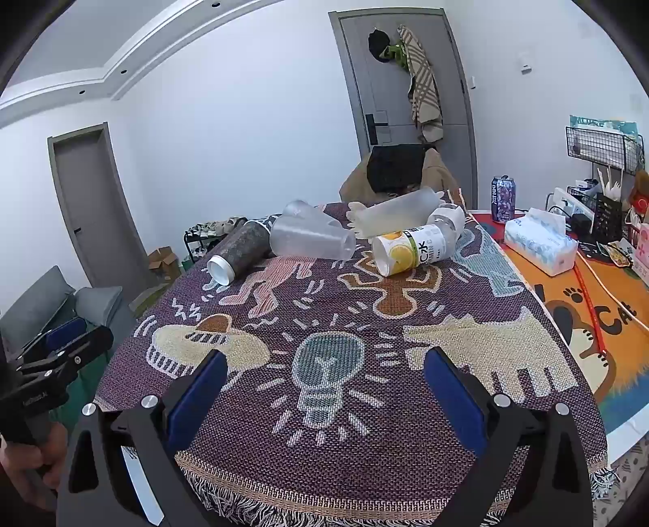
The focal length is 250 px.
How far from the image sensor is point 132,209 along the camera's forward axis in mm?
2224

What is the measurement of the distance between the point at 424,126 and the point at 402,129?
0.616 feet

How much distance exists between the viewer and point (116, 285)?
1.997 m

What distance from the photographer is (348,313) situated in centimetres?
33.3

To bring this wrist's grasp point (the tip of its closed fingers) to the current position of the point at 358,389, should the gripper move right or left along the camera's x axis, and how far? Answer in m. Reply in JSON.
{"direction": "right", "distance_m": 0.033}

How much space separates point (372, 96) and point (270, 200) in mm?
1179

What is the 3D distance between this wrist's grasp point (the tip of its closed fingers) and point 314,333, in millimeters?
186

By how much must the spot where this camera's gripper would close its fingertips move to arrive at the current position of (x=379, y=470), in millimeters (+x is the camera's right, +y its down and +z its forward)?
(43, 117, 24)

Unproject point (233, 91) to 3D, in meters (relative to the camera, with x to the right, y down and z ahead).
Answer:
(-0.743, -1.521, 1.508)

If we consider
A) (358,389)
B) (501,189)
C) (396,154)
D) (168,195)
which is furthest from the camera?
(168,195)

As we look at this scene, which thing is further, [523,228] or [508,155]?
[508,155]

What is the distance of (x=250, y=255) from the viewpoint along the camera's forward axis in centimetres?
49.1

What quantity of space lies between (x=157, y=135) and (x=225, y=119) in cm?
83.4

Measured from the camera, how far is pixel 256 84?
1467 millimetres

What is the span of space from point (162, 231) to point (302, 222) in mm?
2579

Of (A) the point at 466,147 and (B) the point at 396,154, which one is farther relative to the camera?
(A) the point at 466,147

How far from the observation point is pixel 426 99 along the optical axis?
124.5cm

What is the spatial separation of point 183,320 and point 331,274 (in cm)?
28.1

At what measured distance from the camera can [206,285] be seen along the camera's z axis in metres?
0.485

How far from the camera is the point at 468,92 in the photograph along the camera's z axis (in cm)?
121.8

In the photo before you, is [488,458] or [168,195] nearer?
[488,458]

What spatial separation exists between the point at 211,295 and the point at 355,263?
283 mm

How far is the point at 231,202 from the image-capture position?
2.043 meters

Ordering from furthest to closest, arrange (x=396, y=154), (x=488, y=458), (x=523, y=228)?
(x=396, y=154) > (x=523, y=228) > (x=488, y=458)

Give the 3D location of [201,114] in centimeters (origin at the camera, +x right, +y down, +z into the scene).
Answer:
(-106.5, -142.2, 162.1)

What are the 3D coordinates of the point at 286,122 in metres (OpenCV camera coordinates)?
(-0.286, -1.191, 1.630)

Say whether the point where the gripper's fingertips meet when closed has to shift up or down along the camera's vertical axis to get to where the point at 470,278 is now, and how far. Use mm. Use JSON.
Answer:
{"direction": "up", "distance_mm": 36}
